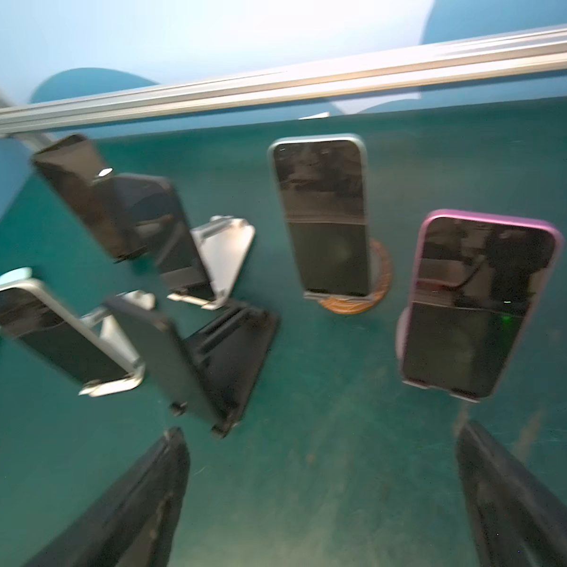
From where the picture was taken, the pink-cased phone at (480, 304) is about 8.0 inches away.
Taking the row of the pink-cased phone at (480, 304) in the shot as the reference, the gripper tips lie below it.
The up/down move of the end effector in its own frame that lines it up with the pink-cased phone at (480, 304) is 1.0 inches down.
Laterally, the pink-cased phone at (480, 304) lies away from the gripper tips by 4.2 inches right.
